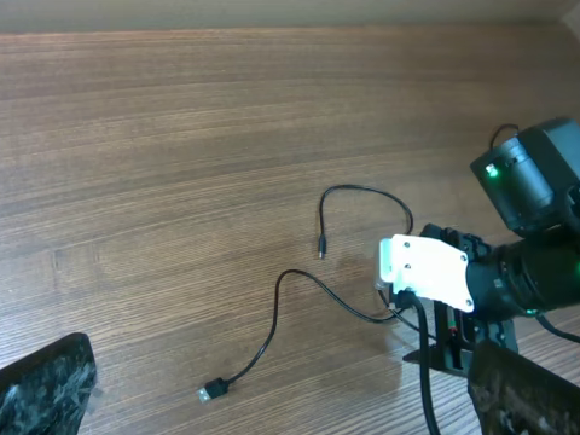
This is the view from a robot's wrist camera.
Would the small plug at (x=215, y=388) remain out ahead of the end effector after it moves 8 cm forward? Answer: yes
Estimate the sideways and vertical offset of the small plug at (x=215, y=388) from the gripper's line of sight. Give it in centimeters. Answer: left by 6.4 / down by 21.8
